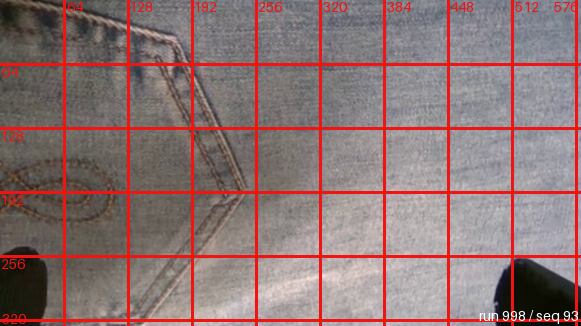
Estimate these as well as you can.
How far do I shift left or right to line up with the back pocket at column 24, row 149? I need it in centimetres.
8.2 cm left
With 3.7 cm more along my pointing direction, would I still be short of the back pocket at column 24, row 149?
Yes
